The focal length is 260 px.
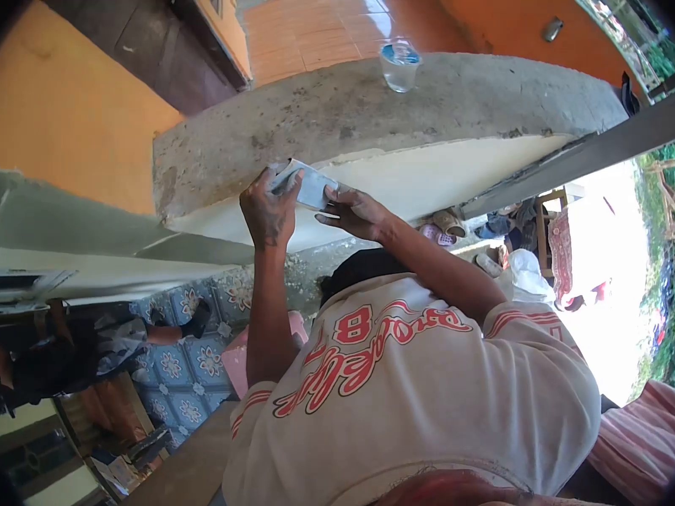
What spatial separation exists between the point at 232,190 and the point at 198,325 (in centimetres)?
153.8

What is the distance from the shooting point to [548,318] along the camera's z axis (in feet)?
0.86

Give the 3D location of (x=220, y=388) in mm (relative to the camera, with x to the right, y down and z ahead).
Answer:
(-845, 975, 1560)

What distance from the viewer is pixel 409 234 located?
0.43 metres

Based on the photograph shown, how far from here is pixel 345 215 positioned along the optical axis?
18.82 inches

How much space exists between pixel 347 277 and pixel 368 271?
0.04 meters

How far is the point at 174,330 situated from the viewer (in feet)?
5.19

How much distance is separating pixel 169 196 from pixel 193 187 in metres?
0.07

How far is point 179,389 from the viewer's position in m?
1.60

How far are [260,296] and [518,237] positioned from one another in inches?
65.13

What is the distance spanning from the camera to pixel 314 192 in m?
0.45

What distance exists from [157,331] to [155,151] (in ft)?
5.78

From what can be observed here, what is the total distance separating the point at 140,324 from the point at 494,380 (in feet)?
5.07

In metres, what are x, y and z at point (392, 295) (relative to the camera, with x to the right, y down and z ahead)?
(0.085, 0.065, 0.390)

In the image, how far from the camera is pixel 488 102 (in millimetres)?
389

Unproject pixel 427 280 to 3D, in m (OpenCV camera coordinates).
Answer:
(0.154, 0.046, 0.425)

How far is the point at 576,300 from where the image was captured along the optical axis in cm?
114.1

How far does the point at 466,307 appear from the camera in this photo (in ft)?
1.29
